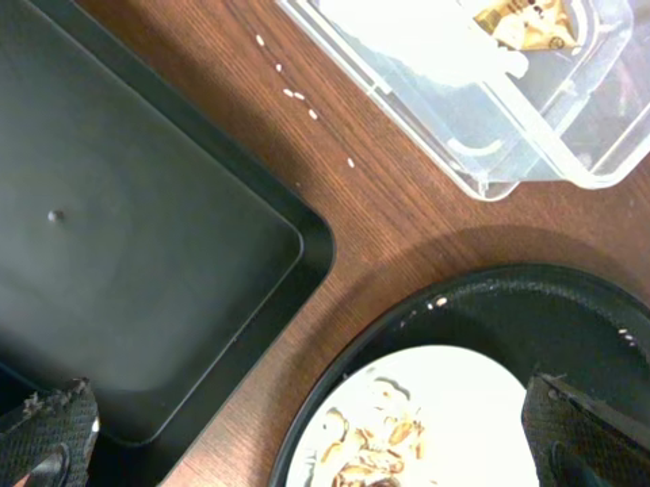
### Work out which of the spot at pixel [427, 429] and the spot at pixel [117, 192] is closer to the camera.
The spot at pixel [117, 192].

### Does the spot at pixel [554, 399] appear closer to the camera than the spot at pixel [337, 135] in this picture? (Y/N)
Y

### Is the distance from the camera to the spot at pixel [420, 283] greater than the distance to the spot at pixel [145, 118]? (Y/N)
Y

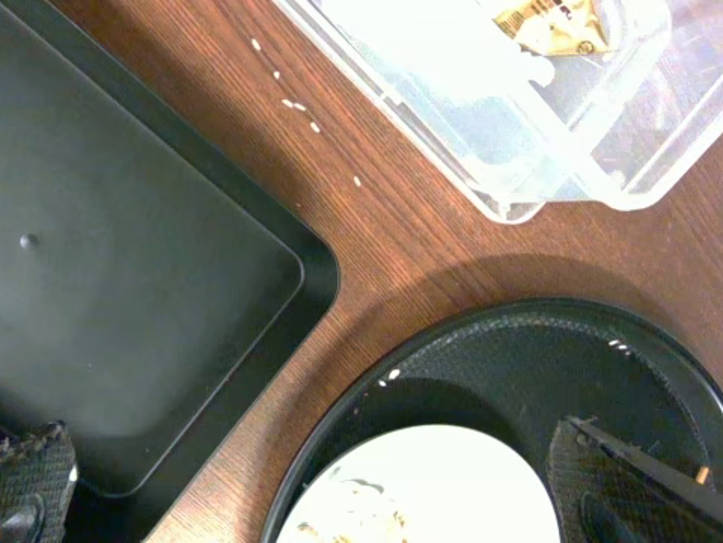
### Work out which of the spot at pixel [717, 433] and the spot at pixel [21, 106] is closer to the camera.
The spot at pixel [21, 106].

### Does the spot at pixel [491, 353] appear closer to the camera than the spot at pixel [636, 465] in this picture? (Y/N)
N

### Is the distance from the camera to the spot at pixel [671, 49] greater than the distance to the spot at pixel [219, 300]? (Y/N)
Y

